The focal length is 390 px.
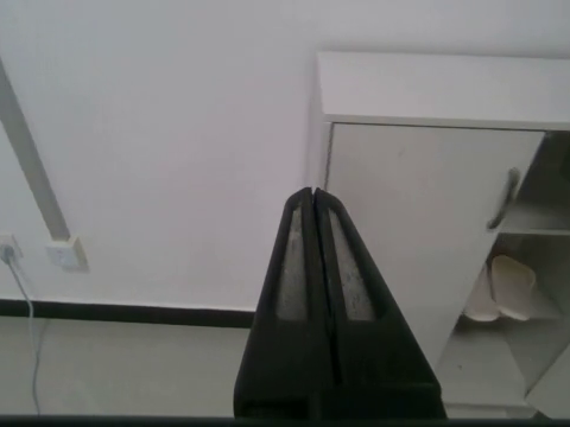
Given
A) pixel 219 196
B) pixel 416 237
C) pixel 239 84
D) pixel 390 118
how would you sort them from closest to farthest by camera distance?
pixel 390 118 → pixel 416 237 → pixel 239 84 → pixel 219 196

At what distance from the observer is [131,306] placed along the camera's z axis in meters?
1.131

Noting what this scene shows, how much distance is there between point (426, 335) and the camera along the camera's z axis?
0.729 metres

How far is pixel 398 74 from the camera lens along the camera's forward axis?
59.1cm

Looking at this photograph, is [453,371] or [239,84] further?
[453,371]

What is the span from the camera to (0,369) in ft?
3.462

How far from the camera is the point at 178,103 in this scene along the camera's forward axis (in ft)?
2.529

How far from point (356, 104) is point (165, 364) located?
3.018 ft

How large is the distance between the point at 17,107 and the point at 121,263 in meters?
0.449

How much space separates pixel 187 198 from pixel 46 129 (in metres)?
0.322

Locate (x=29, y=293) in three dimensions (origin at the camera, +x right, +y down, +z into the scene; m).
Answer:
(-0.751, 0.235, 1.121)

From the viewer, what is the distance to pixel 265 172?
85.9 centimetres

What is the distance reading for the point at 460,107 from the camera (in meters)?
0.491

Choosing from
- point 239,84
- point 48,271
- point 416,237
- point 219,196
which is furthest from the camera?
point 48,271

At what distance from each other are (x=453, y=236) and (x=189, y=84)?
21.44 inches

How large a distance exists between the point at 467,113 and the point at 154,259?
82.6 cm

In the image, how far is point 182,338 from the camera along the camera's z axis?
1136 millimetres

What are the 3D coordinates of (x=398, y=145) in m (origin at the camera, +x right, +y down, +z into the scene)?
(0.140, -0.084, 0.483)

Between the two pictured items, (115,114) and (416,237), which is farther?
(115,114)

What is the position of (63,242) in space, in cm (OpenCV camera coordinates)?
(-56.2, 7.4, 97.4)

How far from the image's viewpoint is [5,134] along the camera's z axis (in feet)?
2.662

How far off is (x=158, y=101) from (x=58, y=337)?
804 millimetres
